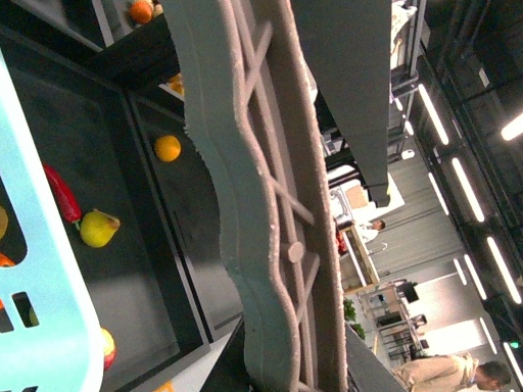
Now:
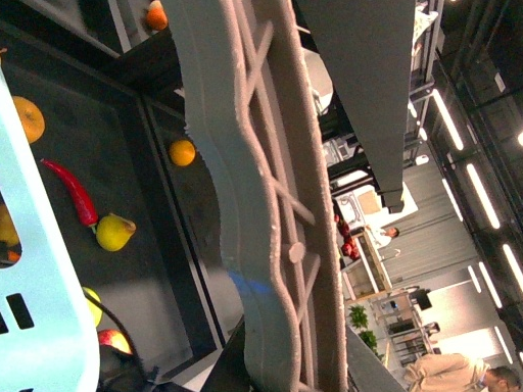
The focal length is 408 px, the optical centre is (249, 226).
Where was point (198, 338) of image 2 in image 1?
[185, 333]
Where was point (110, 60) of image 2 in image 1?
[93, 55]
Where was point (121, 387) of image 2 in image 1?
moved
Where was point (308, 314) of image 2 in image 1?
on the gripper
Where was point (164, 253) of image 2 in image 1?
[150, 249]
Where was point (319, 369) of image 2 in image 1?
on the gripper
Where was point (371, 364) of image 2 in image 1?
on the gripper
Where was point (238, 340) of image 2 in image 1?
on the gripper
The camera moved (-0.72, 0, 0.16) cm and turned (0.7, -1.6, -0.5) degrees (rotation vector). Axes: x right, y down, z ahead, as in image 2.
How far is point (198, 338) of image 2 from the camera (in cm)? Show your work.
Same point in image 1: (185, 333)
Lens distortion: small
Without the rotation = (185, 333) rotated by (-0.7, 1.6, 0.5) degrees = (195, 337)
Shift in x = 195 − 198 = -3 px, too small to triangulate
Depth ≈ 95.6 cm
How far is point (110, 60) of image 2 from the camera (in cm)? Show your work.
Same point in image 1: (93, 55)
Lens distortion: small
Without the rotation = (93, 55) rotated by (-0.7, 1.6, 0.5) degrees = (108, 61)
Shift in x = 108 − 110 = -2 px, too small to triangulate
Depth ≈ 100.7 cm
